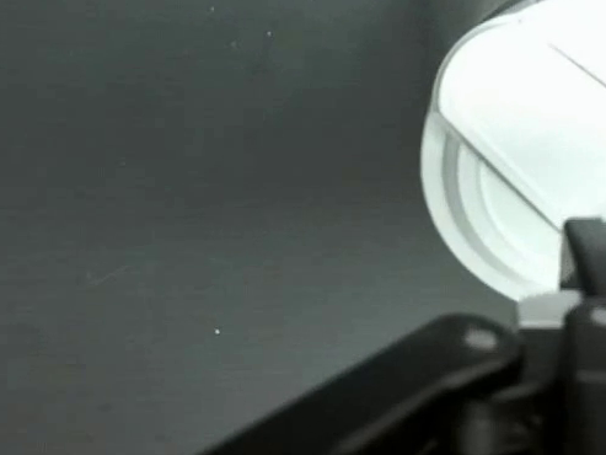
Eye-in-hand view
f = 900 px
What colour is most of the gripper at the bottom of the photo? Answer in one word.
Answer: Black
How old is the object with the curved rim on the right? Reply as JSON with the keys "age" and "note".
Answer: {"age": null, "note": "The photo can't show how old it is."}
Which one is closer to the lens, the lid at 563,103 or pixel 25,276, in this image?
Answer: The lid at 563,103.
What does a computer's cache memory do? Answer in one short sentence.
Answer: It keeps recently or often used data close to the processor so it can be reached quickly.
Pixel 62,317 is how far from the lid at 563,103? Give it in centimetres.
Answer: Approx. 41.9 centimetres.
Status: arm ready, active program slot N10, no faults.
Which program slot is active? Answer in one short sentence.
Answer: The active program slot is N10.
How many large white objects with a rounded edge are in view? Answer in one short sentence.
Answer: There is one large white object with a rounded edge.
Checking: how far is pixel 604,364 from my camera right now? Give it in centimetres.
Answer: Approx. 11.2 centimetres.
